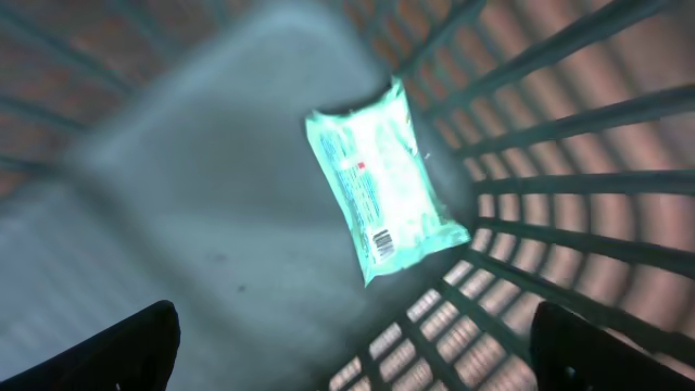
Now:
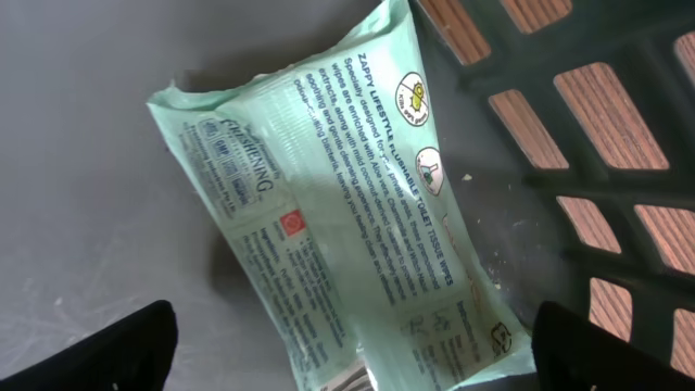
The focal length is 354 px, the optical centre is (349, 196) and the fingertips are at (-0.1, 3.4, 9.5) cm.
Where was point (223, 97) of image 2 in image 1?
[338, 116]
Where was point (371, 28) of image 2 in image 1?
[391, 97]
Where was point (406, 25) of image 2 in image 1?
[403, 97]
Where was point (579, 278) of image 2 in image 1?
[475, 197]
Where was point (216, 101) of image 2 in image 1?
[335, 118]
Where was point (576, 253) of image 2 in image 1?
[472, 186]
